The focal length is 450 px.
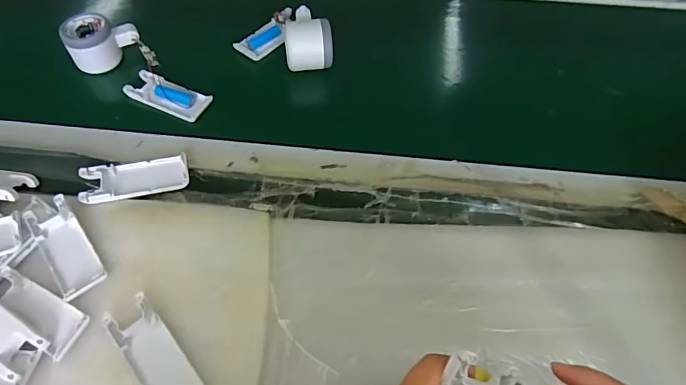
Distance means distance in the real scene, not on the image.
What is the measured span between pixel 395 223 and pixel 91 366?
289 mm

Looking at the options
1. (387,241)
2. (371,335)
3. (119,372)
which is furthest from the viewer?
(387,241)

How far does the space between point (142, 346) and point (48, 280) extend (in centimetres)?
11.0

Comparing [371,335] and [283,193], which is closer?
[371,335]

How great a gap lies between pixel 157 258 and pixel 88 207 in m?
0.093

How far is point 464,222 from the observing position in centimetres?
45.3

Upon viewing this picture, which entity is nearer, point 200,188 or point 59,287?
point 59,287

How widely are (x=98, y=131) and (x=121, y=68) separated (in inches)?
5.25

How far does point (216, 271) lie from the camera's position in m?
0.399

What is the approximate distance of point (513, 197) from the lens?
46.7 cm

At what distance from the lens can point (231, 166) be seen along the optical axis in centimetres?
47.4

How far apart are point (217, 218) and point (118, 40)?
288mm

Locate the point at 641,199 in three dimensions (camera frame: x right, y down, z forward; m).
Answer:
(0.292, 0.006, 0.461)

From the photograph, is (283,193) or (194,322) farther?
(283,193)

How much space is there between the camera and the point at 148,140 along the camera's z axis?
48.2 cm

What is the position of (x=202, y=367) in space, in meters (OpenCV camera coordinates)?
(-0.112, 0.139, 0.351)

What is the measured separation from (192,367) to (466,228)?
0.281 m

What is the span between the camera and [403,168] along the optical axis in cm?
48.0

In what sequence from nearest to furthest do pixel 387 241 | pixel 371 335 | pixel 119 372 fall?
pixel 119 372
pixel 371 335
pixel 387 241

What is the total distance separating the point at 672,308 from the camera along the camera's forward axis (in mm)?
413

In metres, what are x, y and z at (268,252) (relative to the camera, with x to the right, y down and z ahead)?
(-0.070, 0.056, 0.415)

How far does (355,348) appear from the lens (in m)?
0.384

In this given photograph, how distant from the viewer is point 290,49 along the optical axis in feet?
1.716
